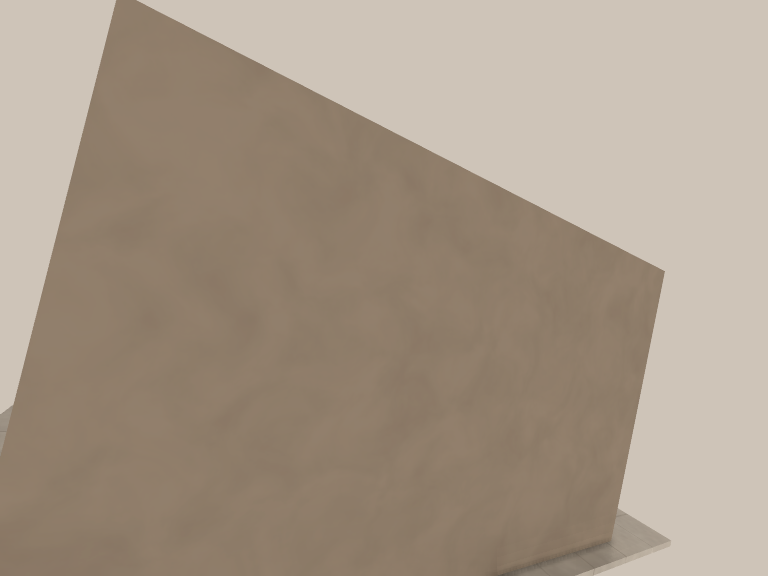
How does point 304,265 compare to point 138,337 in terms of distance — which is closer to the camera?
point 138,337

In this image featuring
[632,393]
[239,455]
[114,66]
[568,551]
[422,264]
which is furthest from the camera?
[632,393]

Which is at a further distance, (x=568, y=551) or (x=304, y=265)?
(x=568, y=551)

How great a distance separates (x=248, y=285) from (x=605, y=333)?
2496mm

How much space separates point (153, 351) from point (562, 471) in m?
2.614

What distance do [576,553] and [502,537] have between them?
2.986 feet

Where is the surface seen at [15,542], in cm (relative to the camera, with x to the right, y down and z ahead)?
(-112.2, 77.5, 101.4)

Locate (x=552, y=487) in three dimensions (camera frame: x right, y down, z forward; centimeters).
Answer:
(116.9, 138.4, 231.1)

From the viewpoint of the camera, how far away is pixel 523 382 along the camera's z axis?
2.075m

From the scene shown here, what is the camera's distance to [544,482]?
7.423 feet

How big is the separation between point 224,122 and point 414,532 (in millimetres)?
2094

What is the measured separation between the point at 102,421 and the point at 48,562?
1.495ft

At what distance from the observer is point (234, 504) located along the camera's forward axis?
4.298ft

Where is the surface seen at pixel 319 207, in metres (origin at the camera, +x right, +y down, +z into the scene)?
(-0.266, -0.332, 1.375)

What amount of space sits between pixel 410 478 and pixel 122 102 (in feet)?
6.407

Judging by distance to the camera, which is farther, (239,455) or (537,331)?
(537,331)

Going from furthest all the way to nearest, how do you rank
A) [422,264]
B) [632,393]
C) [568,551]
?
1. [632,393]
2. [568,551]
3. [422,264]

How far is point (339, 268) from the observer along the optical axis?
143.8 centimetres

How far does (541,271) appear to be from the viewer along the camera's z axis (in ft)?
6.796

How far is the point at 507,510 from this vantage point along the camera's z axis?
210.2 cm

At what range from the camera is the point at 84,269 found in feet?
3.409

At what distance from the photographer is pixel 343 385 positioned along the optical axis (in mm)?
1492

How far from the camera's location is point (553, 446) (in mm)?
2278
